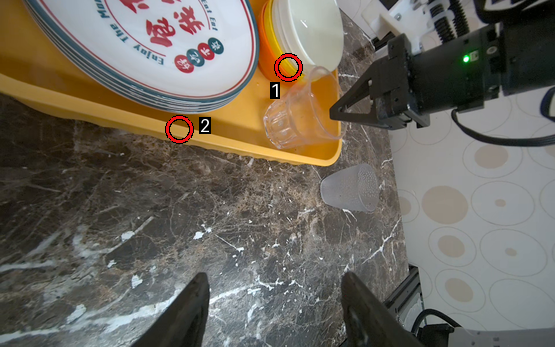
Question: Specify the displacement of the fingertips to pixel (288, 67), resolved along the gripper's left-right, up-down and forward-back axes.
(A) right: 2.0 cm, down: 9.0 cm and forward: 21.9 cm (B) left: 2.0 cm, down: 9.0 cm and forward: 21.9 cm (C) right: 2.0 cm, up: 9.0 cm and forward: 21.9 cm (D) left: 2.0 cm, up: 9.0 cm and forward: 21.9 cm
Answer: (C) right: 2.0 cm, up: 9.0 cm and forward: 21.9 cm

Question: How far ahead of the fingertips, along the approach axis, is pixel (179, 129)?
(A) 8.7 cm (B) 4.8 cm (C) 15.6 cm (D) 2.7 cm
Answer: (A) 8.7 cm

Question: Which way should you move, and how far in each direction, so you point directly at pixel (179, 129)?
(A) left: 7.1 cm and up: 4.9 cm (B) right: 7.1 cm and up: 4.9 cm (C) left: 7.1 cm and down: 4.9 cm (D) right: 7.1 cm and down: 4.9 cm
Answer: (A) left: 7.1 cm and up: 4.9 cm

